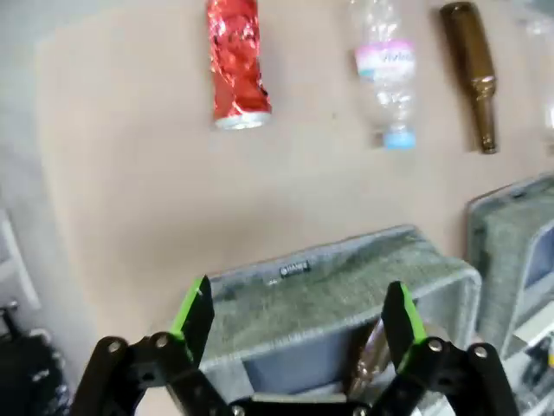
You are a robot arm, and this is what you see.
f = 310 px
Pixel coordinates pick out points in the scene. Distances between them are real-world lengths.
I'd like to know the distance between the point at (138, 55) and the point at (468, 153). Answer: Approx. 0.412 m.
Please estimate how far the point at (473, 97) lies from the point at (439, 109). Answer: Approx. 0.048 m.
Estimate the true distance between the point at (491, 122) and the point at (136, 384). Answer: Approx. 0.422 m.
Find the distance between the point at (439, 109) and the camera. Answer: Approx. 0.336 m.
